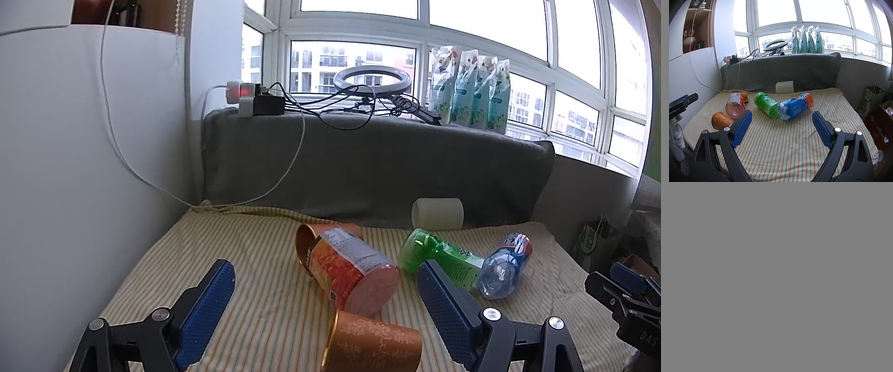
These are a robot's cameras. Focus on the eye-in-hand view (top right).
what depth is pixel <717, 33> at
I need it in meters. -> 0.467 m
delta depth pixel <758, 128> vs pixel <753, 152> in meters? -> 0.085 m
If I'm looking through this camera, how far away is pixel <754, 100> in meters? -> 0.351 m
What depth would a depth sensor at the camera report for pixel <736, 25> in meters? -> 0.778 m
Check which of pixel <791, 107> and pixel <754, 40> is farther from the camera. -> pixel <754, 40>
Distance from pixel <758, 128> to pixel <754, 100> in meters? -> 0.127 m
